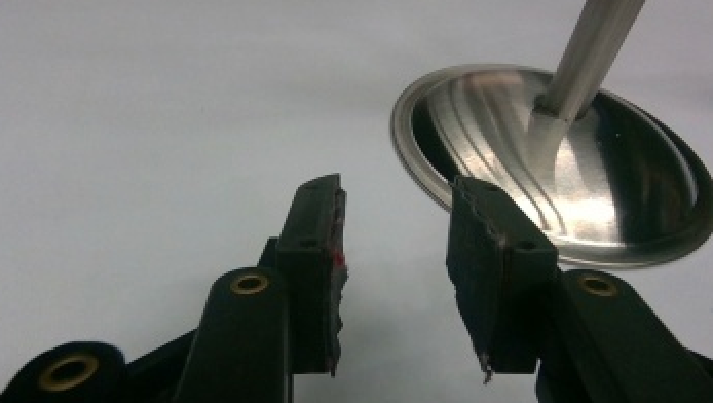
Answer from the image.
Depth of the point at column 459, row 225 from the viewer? roughly 9.5 centimetres
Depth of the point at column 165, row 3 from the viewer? roughly 28.3 centimetres
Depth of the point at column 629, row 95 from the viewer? roughly 25.4 centimetres
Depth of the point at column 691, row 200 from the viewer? roughly 18.4 centimetres
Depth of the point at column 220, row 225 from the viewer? roughly 15.6 centimetres
